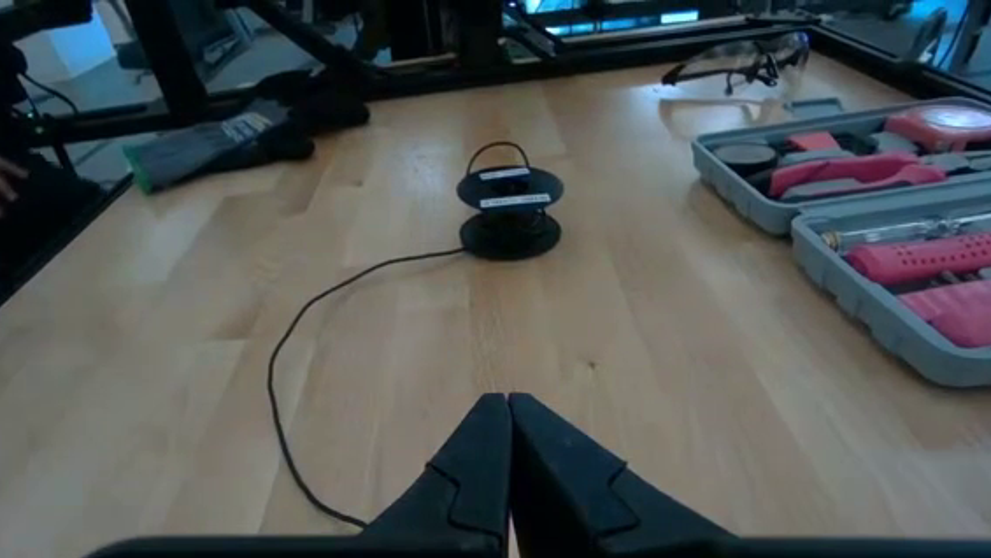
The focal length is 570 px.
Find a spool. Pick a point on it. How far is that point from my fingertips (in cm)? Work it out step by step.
Where the fingertips would meet: pixel (509, 417), depth ≈ 10.9 cm
Spool: pixel (511, 192), depth ≈ 36.3 cm
Ahead = object depth − fingertip depth = 36.3 − 10.9 = 25.4 cm
Right of the fingertips ≈ 2.6 cm
Down from the fingertips ≈ -10.0 cm
Distance = √(ahead² + right² + down²) = √(25.4² + 2.6² + (-10.0)²) = 27.4 cm
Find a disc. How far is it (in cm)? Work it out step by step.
Position in the image: (504, 237)
Edges: (462, 238), (560, 235)
Span in pixels = √((560 − 462)² + (238 − 235)²) = 98 px
Physical span ≈ 6.4 cm
Distance = focal length × physical span ÷ span in pixels = 570 × 6.4 ÷ 98 = 37.2 cm
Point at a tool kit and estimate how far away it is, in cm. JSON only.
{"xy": [877, 183], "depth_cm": 33.6}
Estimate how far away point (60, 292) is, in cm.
40.0
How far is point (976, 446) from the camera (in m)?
0.217
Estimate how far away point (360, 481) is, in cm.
24.0
